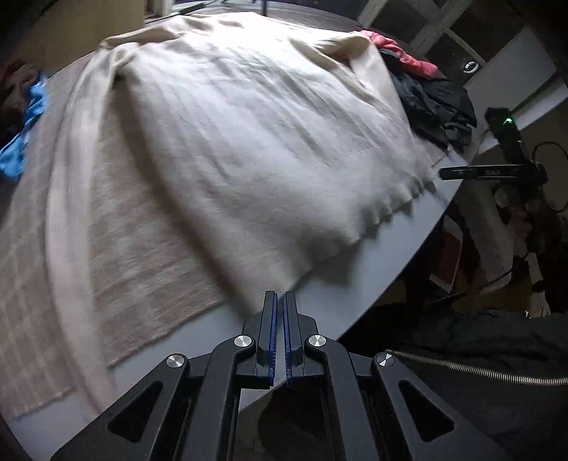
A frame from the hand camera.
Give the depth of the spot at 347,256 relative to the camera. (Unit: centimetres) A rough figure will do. 17 centimetres.
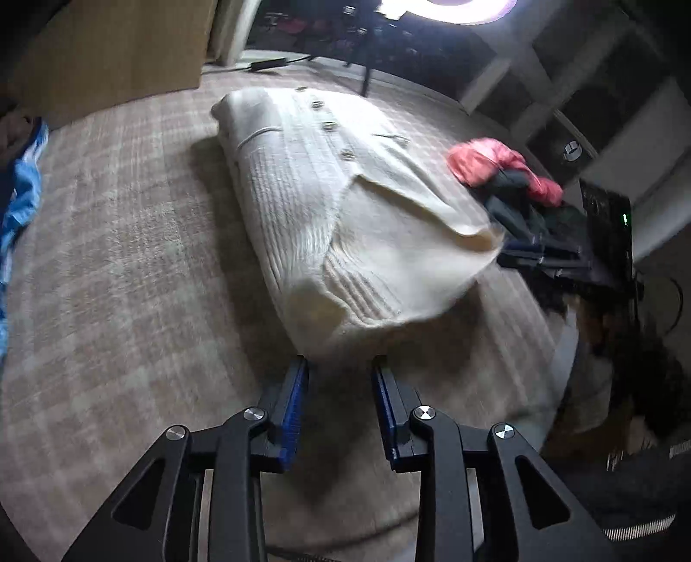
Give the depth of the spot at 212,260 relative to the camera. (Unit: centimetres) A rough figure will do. 19 centimetres.
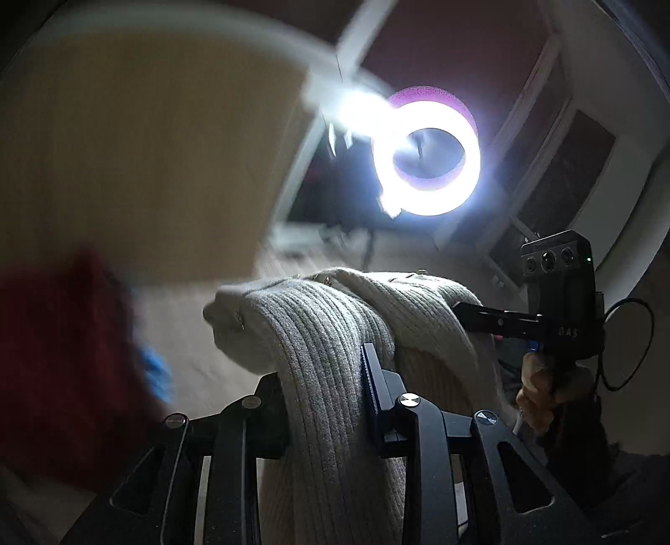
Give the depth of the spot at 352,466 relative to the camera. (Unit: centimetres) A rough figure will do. 7 centimetres.
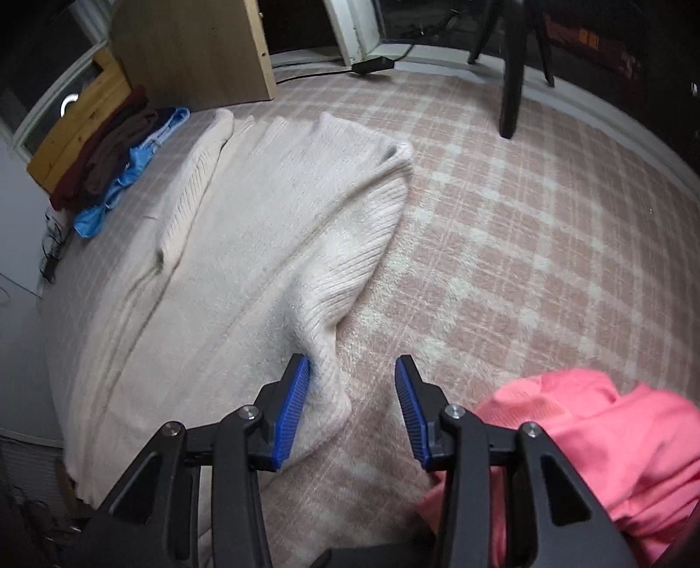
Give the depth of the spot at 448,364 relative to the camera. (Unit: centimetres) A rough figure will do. 13 centimetres.
